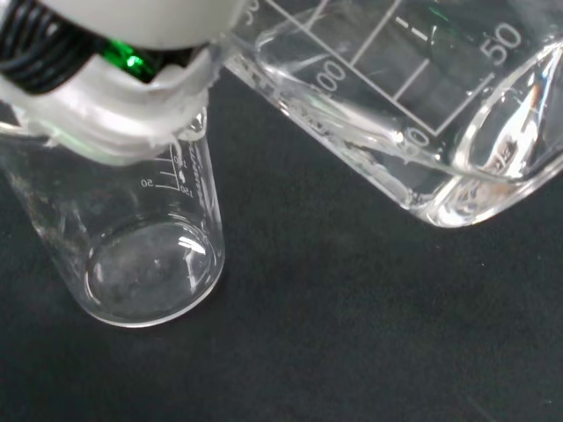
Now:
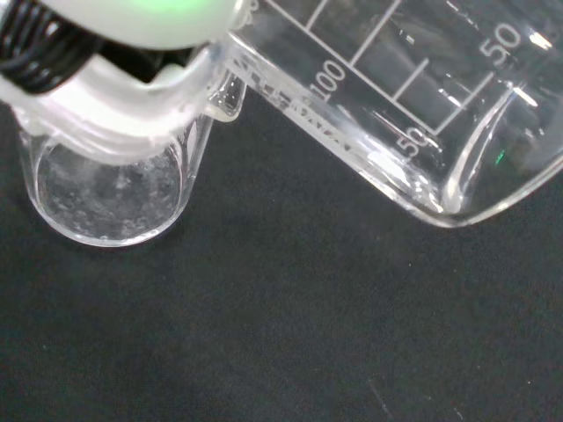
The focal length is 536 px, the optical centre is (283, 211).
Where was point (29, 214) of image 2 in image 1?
[77, 313]
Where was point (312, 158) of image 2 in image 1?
[345, 191]
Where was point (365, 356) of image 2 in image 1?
[457, 373]
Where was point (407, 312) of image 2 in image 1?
[495, 314]
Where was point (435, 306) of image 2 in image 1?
[527, 300]
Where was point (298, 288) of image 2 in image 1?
[360, 318]
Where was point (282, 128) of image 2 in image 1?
[308, 174]
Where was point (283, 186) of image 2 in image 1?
[321, 225]
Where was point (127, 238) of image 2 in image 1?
[171, 311]
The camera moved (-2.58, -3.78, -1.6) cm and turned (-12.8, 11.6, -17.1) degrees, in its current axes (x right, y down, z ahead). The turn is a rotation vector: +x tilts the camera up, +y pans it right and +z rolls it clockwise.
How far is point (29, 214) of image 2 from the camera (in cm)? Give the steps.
In image 1: (77, 313)
Lens distortion: small
Without the rotation = (77, 313) rotated by (12.8, -11.6, 17.1) degrees = (-63, 109)
Parallax in y = 109 − 214 = -105 px
Pixels from centre = 109 − 211 = -102 px
Depth = (focal length × move down − pixels from centre × move ahead) / parallax = (536 × (-3.78) − (-102) × (-1.6)) / (-105) = (-2026.08 − 163.2) / (-105) = -2189.28 / (-105) = 20.9 cm
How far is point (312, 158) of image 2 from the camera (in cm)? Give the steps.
In image 1: (345, 191)
Lens distortion: small
Without the rotation = (345, 191) rotated by (12.8, -11.6, 17.1) degrees = (259, 73)
Parallax in y = 73 − 158 = -85 px
Pixels from centre = 73 − 211 = -138 px
Depth = (focal length × move down − pixels from centre × move ahead) / parallax = (536 × (-3.78) − (-138) × (-1.6)) / (-85) = (-2026.08 − 220.8) / (-85) = -2246.88 / (-85) = 26.4 cm
